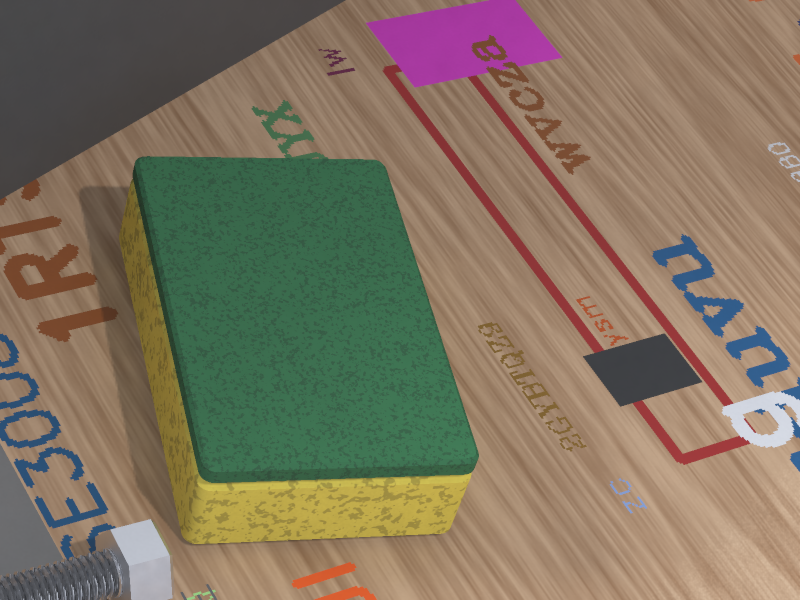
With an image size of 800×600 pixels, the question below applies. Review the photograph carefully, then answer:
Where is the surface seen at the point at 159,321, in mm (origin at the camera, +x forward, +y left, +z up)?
(570, 59, -5)

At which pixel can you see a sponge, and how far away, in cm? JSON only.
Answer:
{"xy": [291, 351], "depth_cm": 56.1}

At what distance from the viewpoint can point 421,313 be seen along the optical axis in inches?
22.87

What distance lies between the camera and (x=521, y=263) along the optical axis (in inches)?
25.50

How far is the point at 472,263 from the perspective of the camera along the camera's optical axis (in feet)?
2.109

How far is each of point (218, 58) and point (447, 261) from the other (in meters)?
0.092

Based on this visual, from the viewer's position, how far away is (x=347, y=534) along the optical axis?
561 millimetres

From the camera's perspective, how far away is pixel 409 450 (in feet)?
1.798

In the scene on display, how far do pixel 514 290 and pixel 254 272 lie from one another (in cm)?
9.2

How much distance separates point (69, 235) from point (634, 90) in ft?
0.642

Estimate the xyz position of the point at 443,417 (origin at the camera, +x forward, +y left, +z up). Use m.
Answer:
(0.558, -0.010, -0.028)

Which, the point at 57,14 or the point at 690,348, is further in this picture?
the point at 690,348

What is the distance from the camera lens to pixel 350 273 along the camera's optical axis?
58.5 centimetres

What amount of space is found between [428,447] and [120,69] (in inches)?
5.83

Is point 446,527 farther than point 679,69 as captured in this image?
No

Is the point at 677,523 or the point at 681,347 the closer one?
the point at 677,523

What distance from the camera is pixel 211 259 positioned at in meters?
0.577

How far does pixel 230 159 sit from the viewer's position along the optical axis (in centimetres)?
60.4
